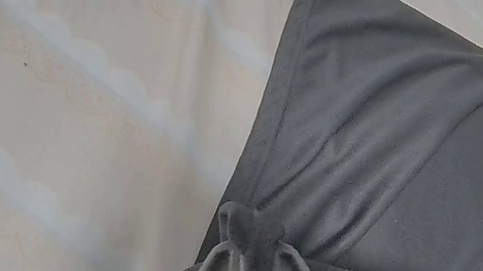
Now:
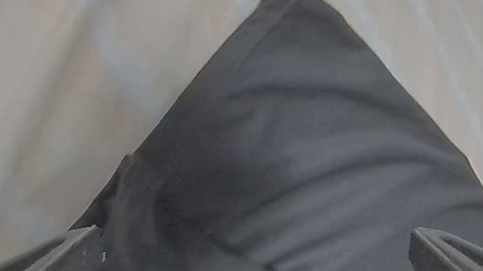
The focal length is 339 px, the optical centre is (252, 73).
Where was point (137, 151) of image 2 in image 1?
[263, 93]
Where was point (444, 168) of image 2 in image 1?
[480, 65]
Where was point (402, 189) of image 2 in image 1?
[453, 85]
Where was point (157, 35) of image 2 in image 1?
[246, 18]
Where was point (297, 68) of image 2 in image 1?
[343, 16]
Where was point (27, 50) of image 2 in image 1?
[168, 46]
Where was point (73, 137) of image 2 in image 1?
[218, 94]
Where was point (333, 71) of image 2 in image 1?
[367, 12]
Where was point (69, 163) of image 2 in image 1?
[222, 112]
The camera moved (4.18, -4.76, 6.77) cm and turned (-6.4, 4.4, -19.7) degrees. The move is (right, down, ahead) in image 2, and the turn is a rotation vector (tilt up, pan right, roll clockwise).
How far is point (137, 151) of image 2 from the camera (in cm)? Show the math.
Same point in image 1: (263, 93)
Lens distortion: small
With the camera's turn undone = (263, 93) rotated by (6.4, -4.4, 19.7) degrees = (237, 54)
Disparity in x = 237 - 137 = 100 px
Pixels from centre = 237 - 252 = -15 px
Depth = (focal length × move right - pixels from centre × move ahead) / disparity = (339 × 4.18 - (-15) × 6.77) / 100 = (1417.02 - (-101.55)) / 100 = 1518.57 / 100 = 15.2 cm
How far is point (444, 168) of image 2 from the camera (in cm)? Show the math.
Same point in image 1: (480, 65)
Lens distortion: too large to triangulate
Estimated depth ≈ 25.7 cm
